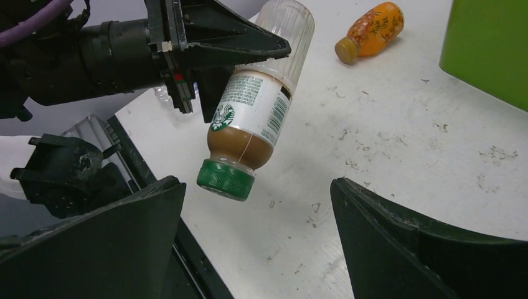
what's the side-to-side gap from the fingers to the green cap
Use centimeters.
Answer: Looks like 2 centimetres left.
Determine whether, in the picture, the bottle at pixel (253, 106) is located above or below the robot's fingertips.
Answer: In the picture, the bottle at pixel (253, 106) is above the robot's fingertips.
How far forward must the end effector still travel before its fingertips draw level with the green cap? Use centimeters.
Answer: About 2 centimetres along the axis.
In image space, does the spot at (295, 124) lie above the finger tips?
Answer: Yes.
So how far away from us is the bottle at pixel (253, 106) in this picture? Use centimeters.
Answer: It's 19 centimetres away.
